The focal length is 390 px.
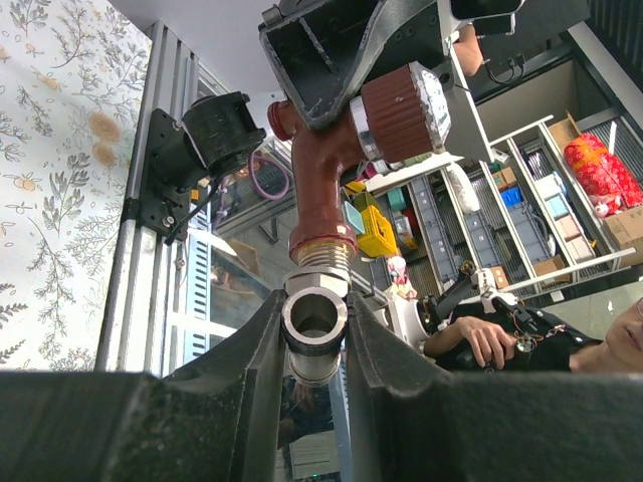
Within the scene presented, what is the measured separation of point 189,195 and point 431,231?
3.880 metres

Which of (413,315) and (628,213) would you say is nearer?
(413,315)

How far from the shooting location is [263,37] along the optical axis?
20.2 cm

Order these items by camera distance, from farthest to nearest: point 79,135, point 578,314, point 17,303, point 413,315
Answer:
point 578,314 > point 413,315 > point 79,135 > point 17,303

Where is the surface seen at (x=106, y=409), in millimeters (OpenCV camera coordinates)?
(-18, 14, 33)

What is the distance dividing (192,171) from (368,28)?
362 millimetres

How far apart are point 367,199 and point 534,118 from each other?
2168 millimetres

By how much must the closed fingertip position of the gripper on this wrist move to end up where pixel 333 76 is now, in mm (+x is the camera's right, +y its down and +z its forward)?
(8, -99, 34)

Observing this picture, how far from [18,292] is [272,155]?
0.610 metres

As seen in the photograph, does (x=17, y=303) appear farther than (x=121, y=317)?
No

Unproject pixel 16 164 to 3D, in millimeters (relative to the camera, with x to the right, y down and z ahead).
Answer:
(-287, -77, 360)

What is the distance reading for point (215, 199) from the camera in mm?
609

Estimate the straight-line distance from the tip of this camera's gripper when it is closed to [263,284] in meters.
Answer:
0.499

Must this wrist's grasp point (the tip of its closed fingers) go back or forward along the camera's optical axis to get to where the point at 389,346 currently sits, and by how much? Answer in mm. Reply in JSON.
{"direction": "back", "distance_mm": 60}

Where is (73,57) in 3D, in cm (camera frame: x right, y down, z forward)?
(-30.3, -22.9, 46.7)

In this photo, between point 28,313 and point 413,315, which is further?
point 413,315

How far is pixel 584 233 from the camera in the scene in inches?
141.35

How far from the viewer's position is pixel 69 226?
1.255 feet

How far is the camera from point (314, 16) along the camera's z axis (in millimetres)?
200

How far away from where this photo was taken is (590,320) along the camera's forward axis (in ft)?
11.758

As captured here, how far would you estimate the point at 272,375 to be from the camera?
10.1 centimetres

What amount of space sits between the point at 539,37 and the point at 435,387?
1.031m

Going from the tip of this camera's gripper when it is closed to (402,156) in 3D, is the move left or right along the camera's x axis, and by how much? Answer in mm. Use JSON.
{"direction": "right", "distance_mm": 37}

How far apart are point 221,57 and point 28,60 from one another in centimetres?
38.9

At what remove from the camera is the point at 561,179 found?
3821 mm

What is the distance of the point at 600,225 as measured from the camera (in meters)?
3.450

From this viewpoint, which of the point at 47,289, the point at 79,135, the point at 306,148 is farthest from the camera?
the point at 79,135
